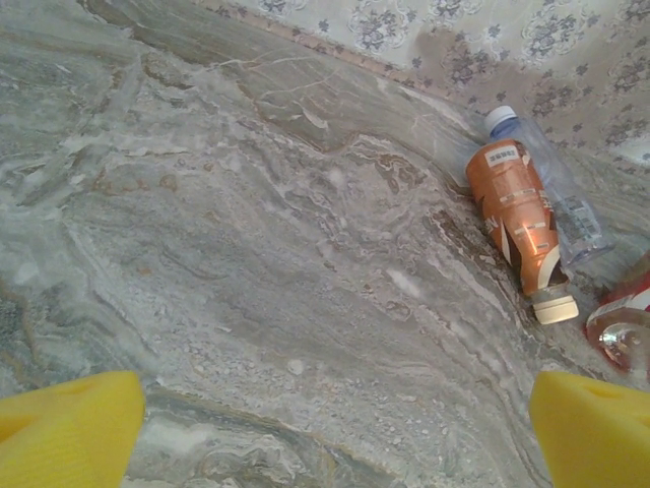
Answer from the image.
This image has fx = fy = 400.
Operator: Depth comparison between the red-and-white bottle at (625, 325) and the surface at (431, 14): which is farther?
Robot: surface at (431, 14)
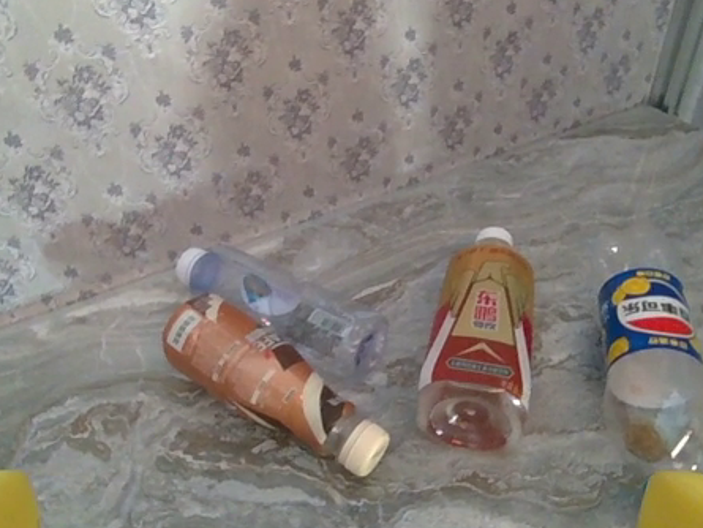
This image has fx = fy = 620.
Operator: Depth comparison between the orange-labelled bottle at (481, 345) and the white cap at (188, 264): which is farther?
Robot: white cap
